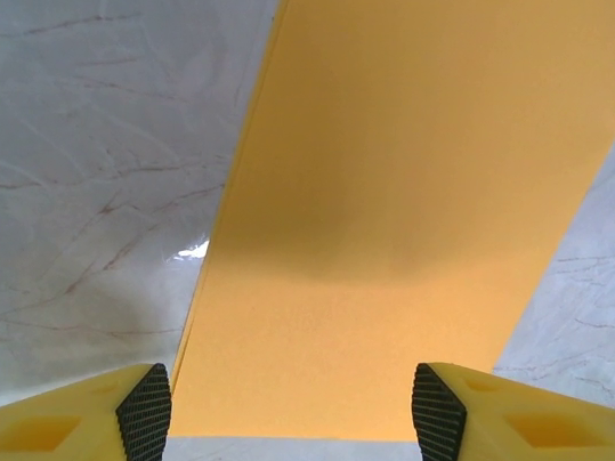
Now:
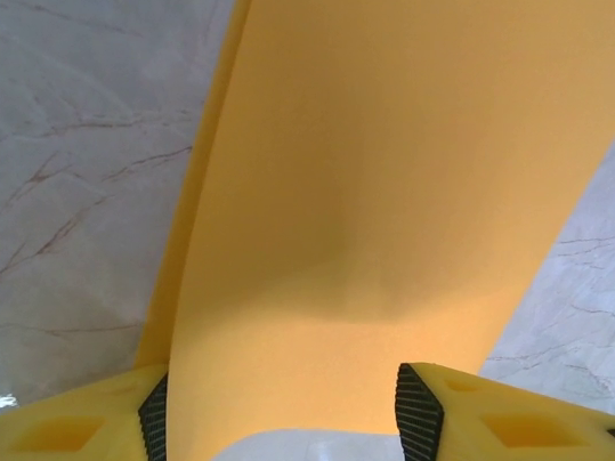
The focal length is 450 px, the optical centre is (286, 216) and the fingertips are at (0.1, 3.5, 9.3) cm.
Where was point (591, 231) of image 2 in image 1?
[588, 250]
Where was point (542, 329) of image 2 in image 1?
[547, 341]
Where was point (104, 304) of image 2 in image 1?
[153, 311]
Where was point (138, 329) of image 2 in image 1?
[180, 332]
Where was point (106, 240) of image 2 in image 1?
[156, 258]
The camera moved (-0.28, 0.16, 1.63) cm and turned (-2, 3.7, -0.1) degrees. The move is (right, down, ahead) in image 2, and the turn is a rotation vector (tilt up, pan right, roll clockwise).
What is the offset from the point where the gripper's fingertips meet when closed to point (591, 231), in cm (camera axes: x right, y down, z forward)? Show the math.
Same point in image 1: (588, 250)
Lens distortion: small
With the camera's turn undone = (588, 250) rotated by (2, -3.7, 0.1) degrees = (547, 234)
Shift in x = 547 - 591 = -44 px
Pixels from centre = 547 - 286 = 261 px
Depth = (focal length × move right - pixels from centre × move ahead) / shift = (450 × (-0.28) - 261 × 1.63) / (-44) = (-126 - 425.43) / (-44) = -551.43 / (-44) = 12.5 cm
Right of the camera = (x - centre x) × depth / focal length = (591 - 286) × 12.5 / 450 = 8.5 cm
Down from the camera = (y - centre y) × depth / focal length = (231 - 216) × 12.5 / 450 = 0.4 cm
Offset = (right, down, depth) - fingertips = (8.5, 0.4, 12.5) - (0.1, 3.5, 9.3) = (8.4, -3.1, 3.2) cm
Is that point where the fingertips would close? no
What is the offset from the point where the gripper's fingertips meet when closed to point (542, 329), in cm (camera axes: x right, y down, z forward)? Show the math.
Same point in image 1: (547, 341)
Lens distortion: small
With the camera's turn undone = (547, 341) rotated by (2, -3.7, 0.1) degrees = (507, 321)
Shift in x = 507 - 542 = -35 px
Pixels from centre = 507 - 286 = 221 px
Depth = (focal length × move right - pixels from centre × move ahead) / shift = (450 × (-0.28) - 221 × 1.63) / (-35) = (-126 - 360.23) / (-35) = -486.23 / (-35) = 13.9 cm
Right of the camera = (x - centre x) × depth / focal length = (542 - 286) × 13.9 / 450 = 7.9 cm
Down from the camera = (y - centre y) × depth / focal length = (329 - 216) × 13.9 / 450 = 3.5 cm
Offset = (right, down, depth) - fingertips = (7.9, 3.5, 13.9) - (0.1, 3.5, 9.3) = (7.8, 0.0, 4.6) cm
Is that point where the fingertips would close? no
